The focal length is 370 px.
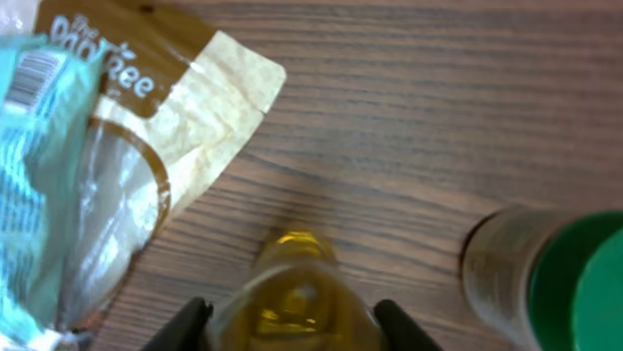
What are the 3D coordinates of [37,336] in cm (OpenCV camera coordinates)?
(-10.7, 6.3, 13.8)

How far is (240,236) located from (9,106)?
4.45 inches

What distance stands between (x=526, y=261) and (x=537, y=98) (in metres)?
0.106

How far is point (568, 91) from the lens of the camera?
20.4 centimetres

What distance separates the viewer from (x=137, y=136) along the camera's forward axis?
170mm

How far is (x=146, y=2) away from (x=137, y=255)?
13.2 centimetres

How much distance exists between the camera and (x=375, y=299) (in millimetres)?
193

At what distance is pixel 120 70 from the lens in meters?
0.165

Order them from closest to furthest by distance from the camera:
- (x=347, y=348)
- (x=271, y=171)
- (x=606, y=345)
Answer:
(x=347, y=348) → (x=606, y=345) → (x=271, y=171)

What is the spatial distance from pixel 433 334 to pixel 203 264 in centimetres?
12.6

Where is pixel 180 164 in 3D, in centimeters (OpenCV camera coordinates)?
(-6.6, -0.5, 18.4)

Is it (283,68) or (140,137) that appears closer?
(140,137)

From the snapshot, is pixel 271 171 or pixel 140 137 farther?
pixel 271 171

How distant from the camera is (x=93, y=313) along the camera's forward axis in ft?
0.566

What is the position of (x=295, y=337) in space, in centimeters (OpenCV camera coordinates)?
(-0.3, 3.4, 7.6)

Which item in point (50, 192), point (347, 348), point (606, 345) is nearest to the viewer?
point (347, 348)

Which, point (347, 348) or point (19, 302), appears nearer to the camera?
point (347, 348)

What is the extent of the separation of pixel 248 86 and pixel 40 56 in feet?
0.299

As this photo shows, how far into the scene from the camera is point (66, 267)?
0.158m

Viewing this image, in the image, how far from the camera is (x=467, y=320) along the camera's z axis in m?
0.193

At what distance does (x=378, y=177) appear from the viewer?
198 mm

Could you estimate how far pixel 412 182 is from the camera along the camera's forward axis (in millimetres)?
198

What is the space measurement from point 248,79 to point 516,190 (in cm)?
15.5
